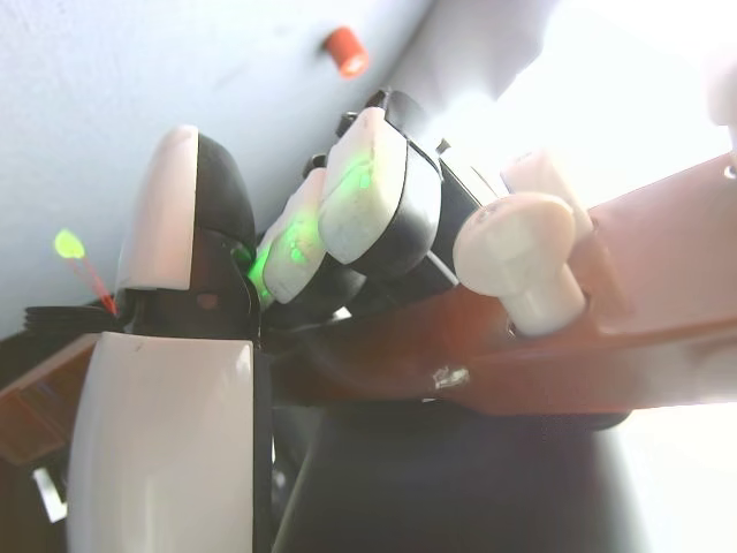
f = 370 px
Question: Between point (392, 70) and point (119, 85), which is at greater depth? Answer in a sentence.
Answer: Between point (119, 85) and point (392, 70), the one that lies farther from the camera is point (392, 70).

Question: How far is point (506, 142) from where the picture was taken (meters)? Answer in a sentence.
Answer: From the lens, point (506, 142) is about 0.404 m away.

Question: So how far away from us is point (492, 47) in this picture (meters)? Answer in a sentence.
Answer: Seen from the camera, point (492, 47) lies at a depth of 0.355 m.

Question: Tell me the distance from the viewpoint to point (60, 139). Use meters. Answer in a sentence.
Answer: The camera's distance to point (60, 139) comes out to 0.274 m.

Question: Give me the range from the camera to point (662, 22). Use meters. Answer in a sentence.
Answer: The distance between the lens and point (662, 22) is 0.273 m.

